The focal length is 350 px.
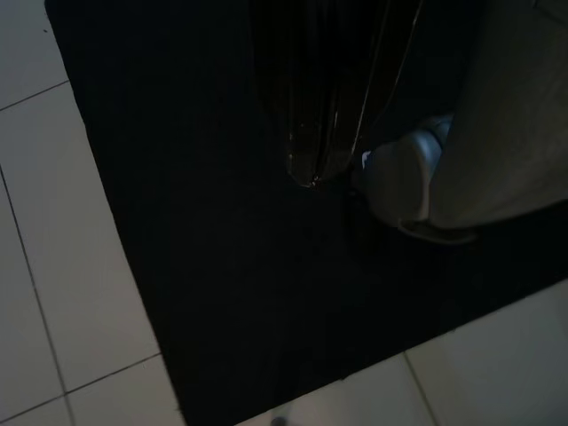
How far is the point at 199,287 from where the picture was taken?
505 millimetres

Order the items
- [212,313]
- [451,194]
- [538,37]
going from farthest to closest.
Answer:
[212,313], [451,194], [538,37]

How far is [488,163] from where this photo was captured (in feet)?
0.525

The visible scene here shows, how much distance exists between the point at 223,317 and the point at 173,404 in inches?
5.64

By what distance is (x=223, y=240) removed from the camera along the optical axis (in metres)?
0.512

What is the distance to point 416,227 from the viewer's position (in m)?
0.266

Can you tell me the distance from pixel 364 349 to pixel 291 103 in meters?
0.477

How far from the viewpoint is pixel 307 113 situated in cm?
7.1

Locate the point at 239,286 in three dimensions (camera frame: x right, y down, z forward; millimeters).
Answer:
(-64, 95, 501)

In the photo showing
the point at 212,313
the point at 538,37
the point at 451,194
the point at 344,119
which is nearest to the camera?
the point at 344,119

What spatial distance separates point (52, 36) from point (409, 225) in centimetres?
71.6

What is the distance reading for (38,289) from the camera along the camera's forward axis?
55.1 cm

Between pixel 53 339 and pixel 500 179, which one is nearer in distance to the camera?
pixel 500 179

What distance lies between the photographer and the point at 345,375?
0.485m

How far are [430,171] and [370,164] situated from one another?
0.352 ft

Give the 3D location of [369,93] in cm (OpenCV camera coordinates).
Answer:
(1.7, -2.5, 7.0)

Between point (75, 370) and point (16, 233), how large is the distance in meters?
0.244

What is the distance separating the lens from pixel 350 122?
0.245ft

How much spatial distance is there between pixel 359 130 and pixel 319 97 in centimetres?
1.4

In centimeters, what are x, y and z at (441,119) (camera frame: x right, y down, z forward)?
(10.9, -6.9, 24.2)

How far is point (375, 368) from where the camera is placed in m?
0.487

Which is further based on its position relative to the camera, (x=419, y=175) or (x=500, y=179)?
(x=419, y=175)
